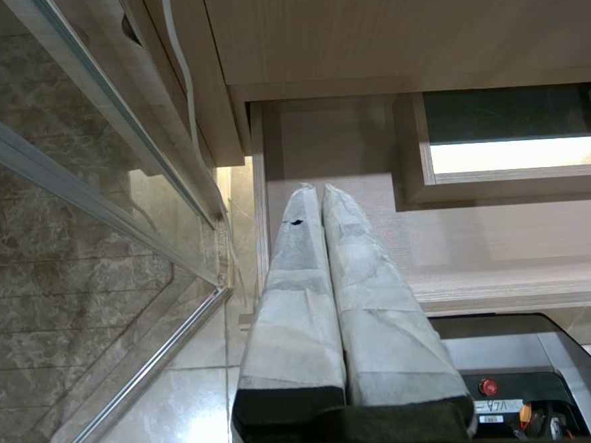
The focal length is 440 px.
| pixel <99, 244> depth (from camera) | 95.0 centimeters |
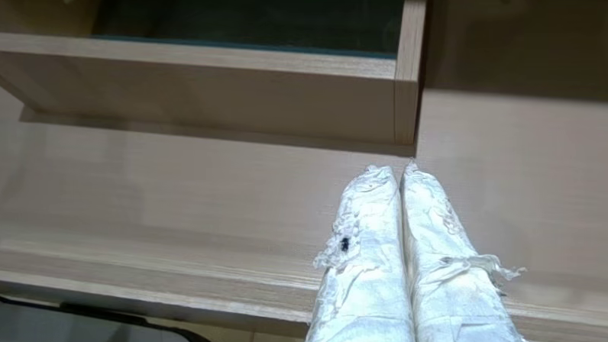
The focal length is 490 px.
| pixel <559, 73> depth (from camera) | 49.7 centimeters |
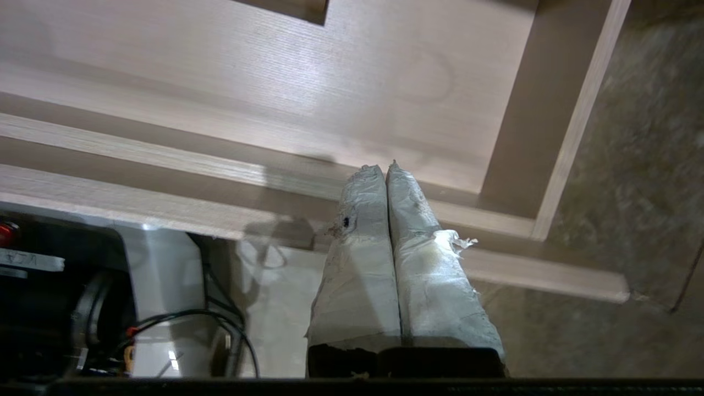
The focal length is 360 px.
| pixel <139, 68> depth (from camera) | 38.0 centimeters |
